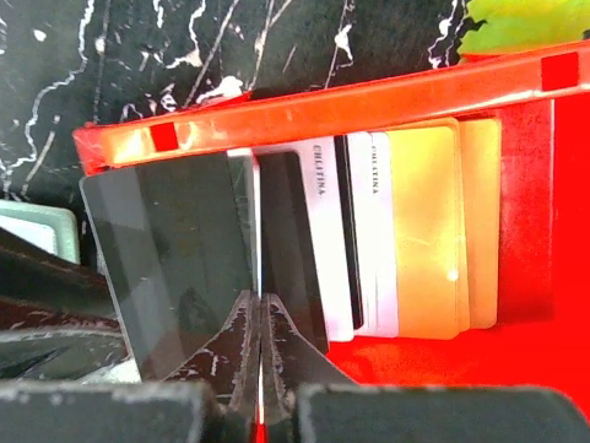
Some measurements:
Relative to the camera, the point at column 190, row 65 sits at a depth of 7.5 inches.
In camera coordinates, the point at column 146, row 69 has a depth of 7.6 inches.
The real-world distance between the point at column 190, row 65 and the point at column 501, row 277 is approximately 5.9 inches.
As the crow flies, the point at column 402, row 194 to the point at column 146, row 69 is 4.4 inches.
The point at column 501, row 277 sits 7.6 inches from the camera.
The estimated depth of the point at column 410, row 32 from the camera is 6.9 inches.
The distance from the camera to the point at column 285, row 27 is 7.1 inches.
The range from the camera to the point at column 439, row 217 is 7.1 inches.
